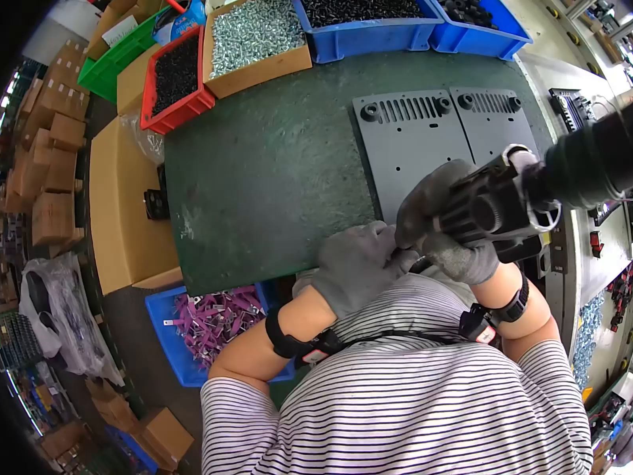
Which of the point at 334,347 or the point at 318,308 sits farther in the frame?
the point at 334,347

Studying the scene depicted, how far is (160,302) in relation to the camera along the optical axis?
62.2cm

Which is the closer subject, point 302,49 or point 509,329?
point 509,329

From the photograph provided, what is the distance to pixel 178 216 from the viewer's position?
0.345m

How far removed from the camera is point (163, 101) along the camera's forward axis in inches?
12.82

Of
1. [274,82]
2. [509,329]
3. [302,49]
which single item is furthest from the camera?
[274,82]

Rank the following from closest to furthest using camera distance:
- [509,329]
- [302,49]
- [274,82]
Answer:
[509,329]
[302,49]
[274,82]

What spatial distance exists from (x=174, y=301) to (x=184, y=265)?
476 millimetres

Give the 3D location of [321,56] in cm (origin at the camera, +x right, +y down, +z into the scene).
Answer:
(0.0, -27.9, 29.9)

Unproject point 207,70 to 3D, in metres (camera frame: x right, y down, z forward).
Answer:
(-0.177, -0.258, 0.286)

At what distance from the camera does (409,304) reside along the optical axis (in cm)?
33.1

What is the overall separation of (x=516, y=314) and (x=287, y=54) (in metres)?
0.452

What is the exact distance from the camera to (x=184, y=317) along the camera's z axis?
26.33 inches

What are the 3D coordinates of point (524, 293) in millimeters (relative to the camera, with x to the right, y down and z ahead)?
(239, 64, 200)

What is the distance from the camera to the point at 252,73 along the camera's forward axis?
297 millimetres

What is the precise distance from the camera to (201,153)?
343mm

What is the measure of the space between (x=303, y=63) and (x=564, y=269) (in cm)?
63.5

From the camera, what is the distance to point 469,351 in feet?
0.674

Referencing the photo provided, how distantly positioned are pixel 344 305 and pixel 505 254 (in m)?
0.182

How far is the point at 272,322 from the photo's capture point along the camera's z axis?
0.287m

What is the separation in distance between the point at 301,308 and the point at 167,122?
368 millimetres

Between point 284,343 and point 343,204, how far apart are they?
0.192 meters
